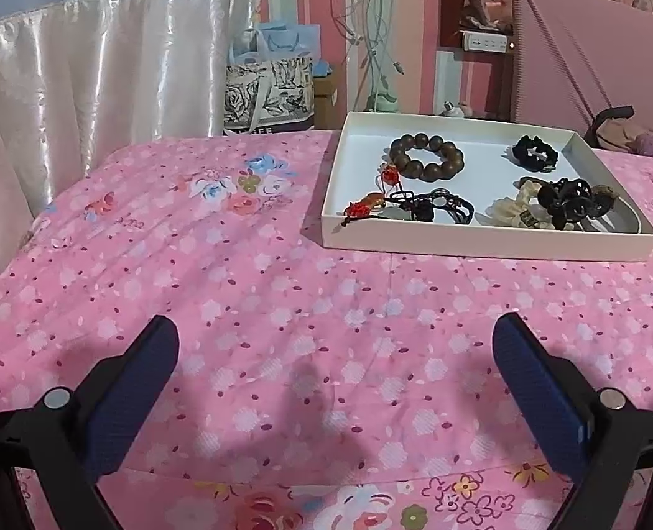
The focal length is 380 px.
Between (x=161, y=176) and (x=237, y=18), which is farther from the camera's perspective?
(x=237, y=18)

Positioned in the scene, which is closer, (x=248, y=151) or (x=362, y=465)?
(x=362, y=465)

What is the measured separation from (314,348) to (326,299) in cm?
4.6

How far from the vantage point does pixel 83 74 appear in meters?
0.389

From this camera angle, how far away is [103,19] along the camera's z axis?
368 mm

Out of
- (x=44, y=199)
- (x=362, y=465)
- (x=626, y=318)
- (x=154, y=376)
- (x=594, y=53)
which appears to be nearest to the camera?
(x=154, y=376)

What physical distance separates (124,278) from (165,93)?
43.6 centimetres

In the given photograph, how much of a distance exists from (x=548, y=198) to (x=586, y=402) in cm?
31.4

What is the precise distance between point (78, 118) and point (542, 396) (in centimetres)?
56.7

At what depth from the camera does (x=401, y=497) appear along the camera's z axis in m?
0.173

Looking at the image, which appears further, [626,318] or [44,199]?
[44,199]

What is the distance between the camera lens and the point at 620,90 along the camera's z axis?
0.906m

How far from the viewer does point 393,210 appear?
347 millimetres

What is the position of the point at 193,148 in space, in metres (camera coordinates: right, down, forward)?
(-0.184, -0.156, 0.487)

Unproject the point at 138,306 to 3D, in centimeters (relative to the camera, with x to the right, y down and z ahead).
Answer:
(-14.1, 3.5, 26.6)

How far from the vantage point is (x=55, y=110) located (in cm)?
34.6

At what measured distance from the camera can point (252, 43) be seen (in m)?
0.961

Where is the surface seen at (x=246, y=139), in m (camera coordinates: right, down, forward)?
(-0.111, -0.170, 0.500)

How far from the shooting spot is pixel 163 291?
27.9cm

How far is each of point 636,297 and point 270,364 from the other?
0.307 meters

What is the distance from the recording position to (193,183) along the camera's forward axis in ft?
1.304

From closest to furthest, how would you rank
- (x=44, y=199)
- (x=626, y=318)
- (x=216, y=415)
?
(x=216, y=415) < (x=626, y=318) < (x=44, y=199)
